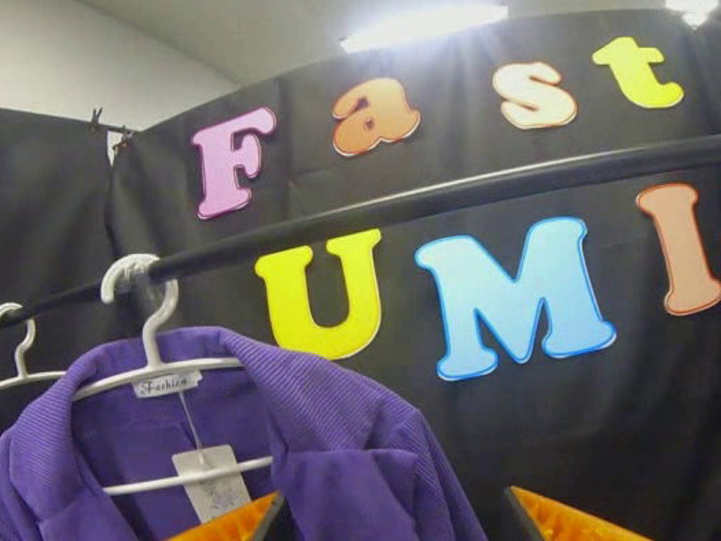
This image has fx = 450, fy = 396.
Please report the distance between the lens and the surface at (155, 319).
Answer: 0.308 m.
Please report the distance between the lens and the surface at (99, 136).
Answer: 1.340 m.
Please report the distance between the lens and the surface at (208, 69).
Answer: 2.553 m.
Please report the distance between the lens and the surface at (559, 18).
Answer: 0.890 m.
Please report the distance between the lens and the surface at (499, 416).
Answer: 0.793 m.
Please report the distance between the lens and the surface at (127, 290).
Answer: 0.305 m.
